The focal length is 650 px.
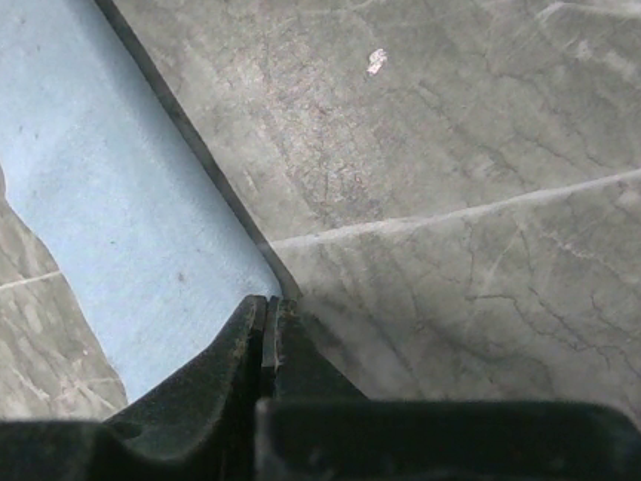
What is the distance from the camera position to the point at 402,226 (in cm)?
13.6

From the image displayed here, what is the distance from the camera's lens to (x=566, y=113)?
11.6 centimetres

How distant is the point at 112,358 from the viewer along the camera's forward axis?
18.5 centimetres

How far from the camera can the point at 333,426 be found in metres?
0.034

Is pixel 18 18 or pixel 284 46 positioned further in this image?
pixel 18 18

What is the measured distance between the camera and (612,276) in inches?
4.60

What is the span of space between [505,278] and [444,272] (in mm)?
12

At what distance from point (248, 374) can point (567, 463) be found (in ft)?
0.240

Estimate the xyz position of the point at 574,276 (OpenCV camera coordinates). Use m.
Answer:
(0.047, 0.007, 0.120)

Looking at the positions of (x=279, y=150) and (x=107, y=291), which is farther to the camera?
(x=107, y=291)

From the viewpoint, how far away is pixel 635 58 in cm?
11.0

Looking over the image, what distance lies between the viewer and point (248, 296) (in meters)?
0.143

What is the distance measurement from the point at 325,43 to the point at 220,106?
32 millimetres

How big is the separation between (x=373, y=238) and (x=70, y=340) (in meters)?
0.111

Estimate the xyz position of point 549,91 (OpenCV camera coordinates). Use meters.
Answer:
(0.041, -0.027, 0.117)

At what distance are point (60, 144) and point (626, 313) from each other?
0.494ft

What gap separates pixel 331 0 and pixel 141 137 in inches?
2.44

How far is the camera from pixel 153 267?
0.563 feet

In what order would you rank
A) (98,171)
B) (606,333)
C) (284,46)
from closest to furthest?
(606,333), (284,46), (98,171)

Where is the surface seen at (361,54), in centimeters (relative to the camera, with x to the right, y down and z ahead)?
(0.8, -3.9, 13.4)

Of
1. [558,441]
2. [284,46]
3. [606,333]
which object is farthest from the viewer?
[284,46]

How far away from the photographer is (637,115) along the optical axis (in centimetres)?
11.1
